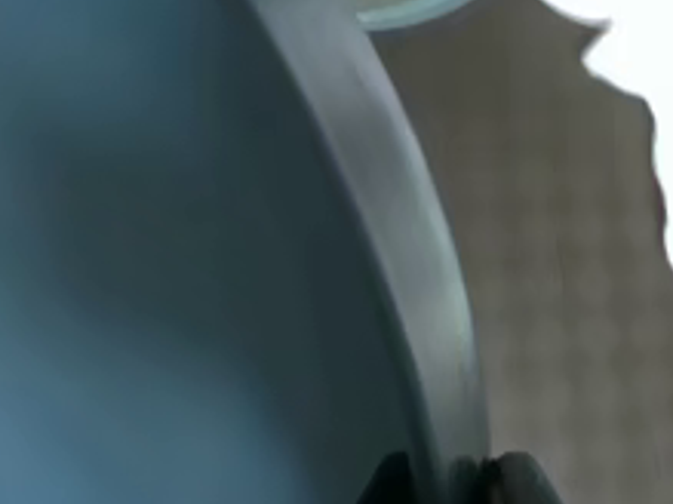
camera range to the spot at pixel 308,468: 115 millimeters
3D distance between the spot at pixel 606,308 and the spot at pixel 603,38: 91 millimeters
range to the spot at pixel 431,87: 321 millimeters
sensor-to-spot at pixel 603,38 distance: 327 millimeters
dist the spot at pixel 431,87 to the spot at pixel 665,41: 80 millimeters
camera range to the spot at pixel 606,308: 323 millimeters
estimated 3D distance, the spot at pixel 576,127 to the spot at pixel 308,468: 235 millimeters
